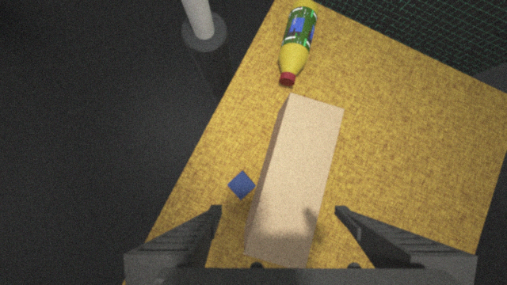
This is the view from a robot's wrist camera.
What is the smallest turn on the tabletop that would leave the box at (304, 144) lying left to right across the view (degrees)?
73
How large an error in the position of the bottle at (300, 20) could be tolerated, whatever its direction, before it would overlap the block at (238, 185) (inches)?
7
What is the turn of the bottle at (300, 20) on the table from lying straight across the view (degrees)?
75
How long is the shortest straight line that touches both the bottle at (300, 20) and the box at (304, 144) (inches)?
2
